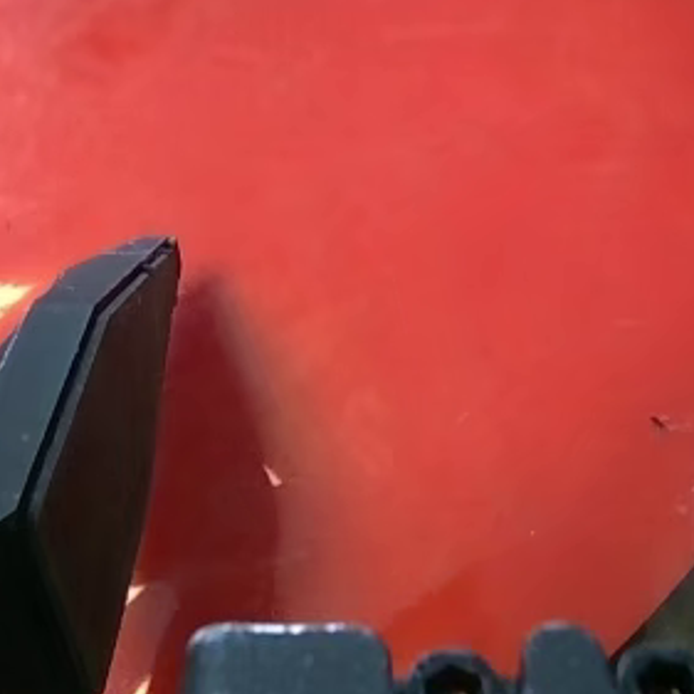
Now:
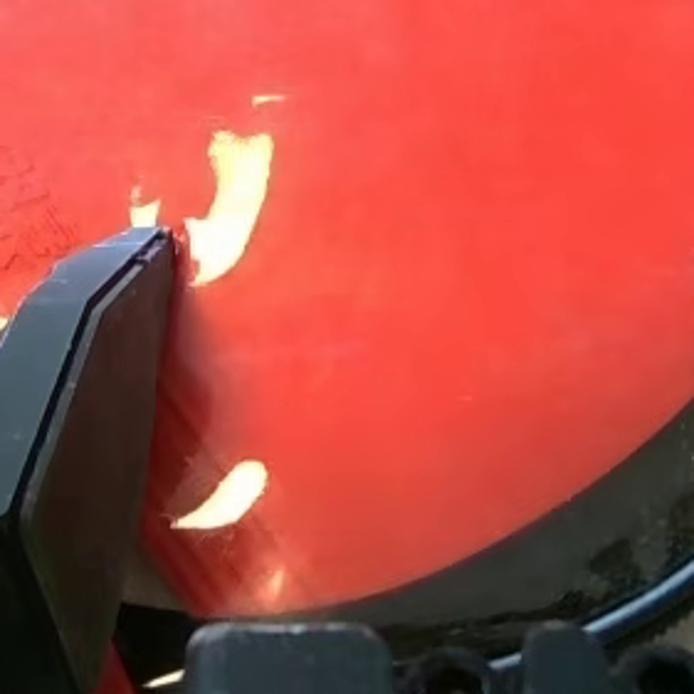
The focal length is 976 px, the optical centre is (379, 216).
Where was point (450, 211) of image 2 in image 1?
[405, 411]
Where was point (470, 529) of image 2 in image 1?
out of view
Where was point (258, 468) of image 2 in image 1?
out of view
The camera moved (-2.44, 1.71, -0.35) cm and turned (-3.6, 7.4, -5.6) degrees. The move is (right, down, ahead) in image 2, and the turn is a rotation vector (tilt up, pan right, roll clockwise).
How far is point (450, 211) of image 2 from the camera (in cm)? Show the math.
In image 1: (405, 411)
Lens distortion: small
With the camera's turn undone = (405, 411) rotated by (3.6, -7.4, 5.6) degrees = (263, 344)
Parallax in x = 263 - 450 = -187 px
Pixels from centre = 263 - 379 = -116 px
Depth = (focal length * move right - pixels from centre * move ahead) / parallax = (976 * (-2.44) - (-116) * (-0.35)) / (-187) = (-2381.44 - 40.6) / (-187) = -2422.04 / (-187) = 13.0 cm
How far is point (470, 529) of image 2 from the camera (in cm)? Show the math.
In image 1: out of view, so can't triangulate
Depth ≈ 11.4 cm
